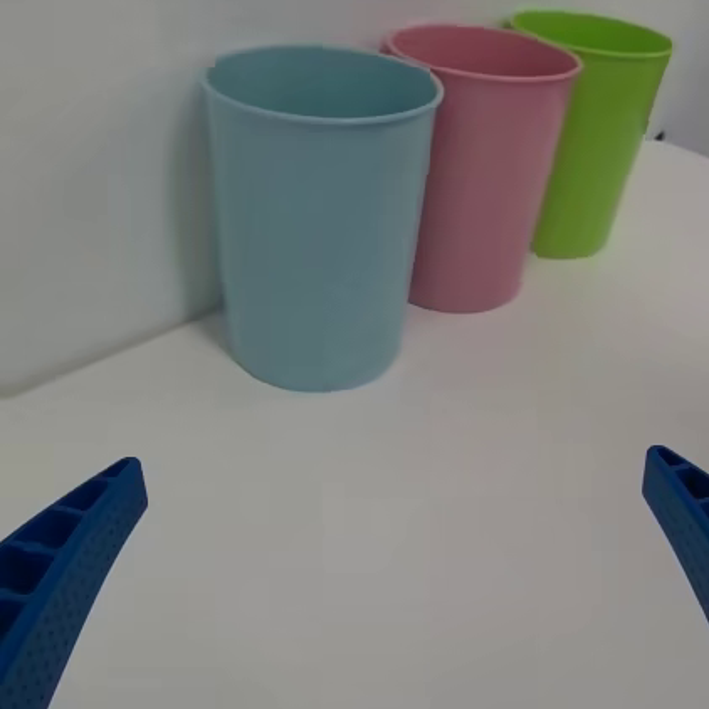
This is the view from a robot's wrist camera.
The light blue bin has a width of 13.9 cm.
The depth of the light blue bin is 41.1 cm.
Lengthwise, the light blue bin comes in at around 26.5 cm.
